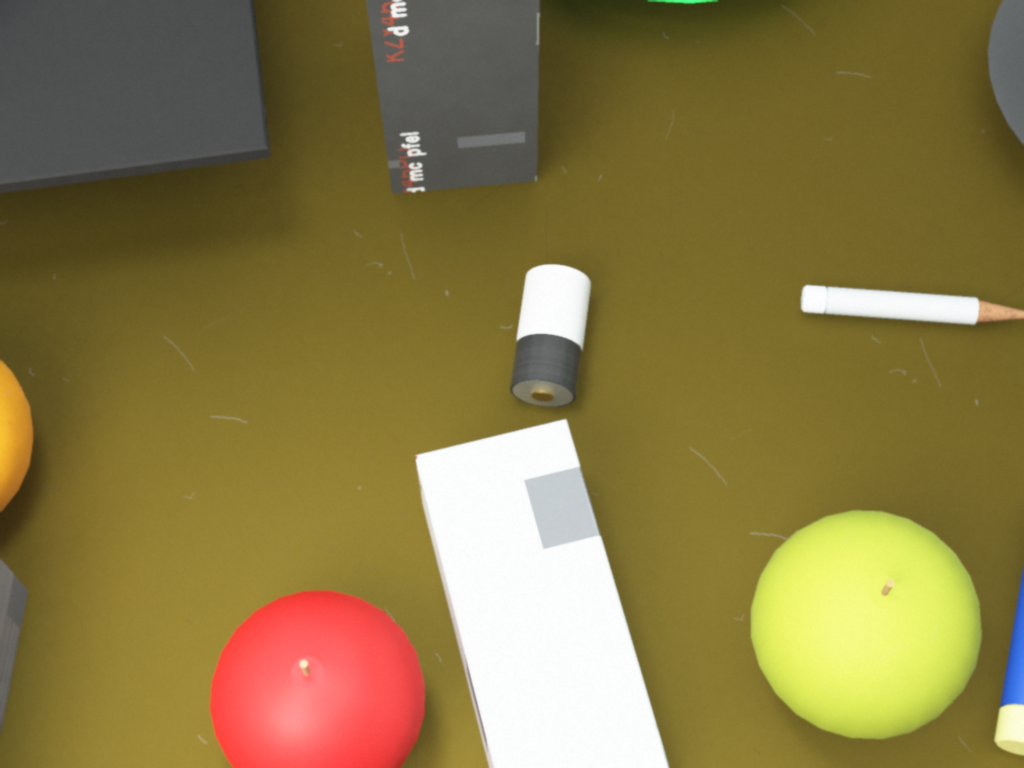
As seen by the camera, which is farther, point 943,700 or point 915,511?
point 915,511

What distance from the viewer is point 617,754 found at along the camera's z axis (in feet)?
1.89

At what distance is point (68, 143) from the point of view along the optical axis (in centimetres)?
64.3

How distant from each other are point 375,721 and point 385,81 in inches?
9.32

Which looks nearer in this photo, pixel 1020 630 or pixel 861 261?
pixel 1020 630

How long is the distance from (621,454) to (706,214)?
11.3 cm

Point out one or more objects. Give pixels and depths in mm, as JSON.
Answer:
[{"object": "pen", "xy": [903, 305], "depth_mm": 690}]

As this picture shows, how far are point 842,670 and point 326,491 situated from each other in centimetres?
21.1

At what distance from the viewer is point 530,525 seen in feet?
2.00

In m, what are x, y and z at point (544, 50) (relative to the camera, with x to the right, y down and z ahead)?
(0.014, -0.145, 0.754)

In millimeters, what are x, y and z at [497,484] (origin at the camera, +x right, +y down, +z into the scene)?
(-5, 36, 616)

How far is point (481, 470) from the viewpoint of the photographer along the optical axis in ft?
2.03

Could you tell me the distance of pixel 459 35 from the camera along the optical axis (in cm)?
62.8

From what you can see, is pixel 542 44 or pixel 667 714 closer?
pixel 667 714

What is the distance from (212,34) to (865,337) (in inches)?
11.11

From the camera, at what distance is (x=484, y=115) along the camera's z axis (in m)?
0.68

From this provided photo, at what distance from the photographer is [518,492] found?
615 mm

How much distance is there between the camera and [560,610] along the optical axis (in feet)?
1.96
